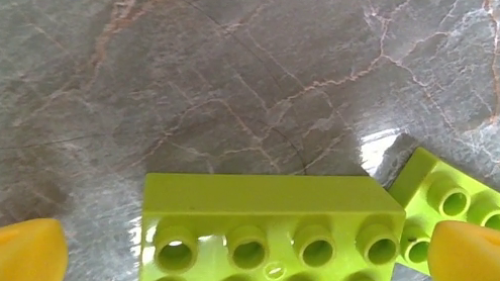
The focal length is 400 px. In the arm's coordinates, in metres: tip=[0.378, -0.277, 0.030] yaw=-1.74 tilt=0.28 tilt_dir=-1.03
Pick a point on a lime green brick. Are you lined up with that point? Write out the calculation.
Lime green brick: at (242, 251)
Going straight down, the gripper lands at: (246, 238)
Offset right in the picture ≈ -0.002 m
Offset up in the picture ≈ -0.002 m
Picture right, in the arm's axes = (cos(yaw), sin(yaw)) = (cos(-1.74), sin(-1.74)) = (-0.168, -0.986)
Picture up, in the arm's axes = (-sin(yaw), cos(yaw)) = (0.986, -0.168)
Move = offset right × picture right + offset up × picture up = -0.002 × (-0.168, -0.986) + (-0.002) × (0.986, -0.168) = (-0.002, 0.002) m
Goal = tip + move = (0.378, -0.277) + (-0.002, 0.002) = (0.376, -0.275) m
Length of the move = √((-0.002)² + 0.002²) = 0.003 m
Lined up (within 0.02 m)? 0.003 < 0.02, so yes
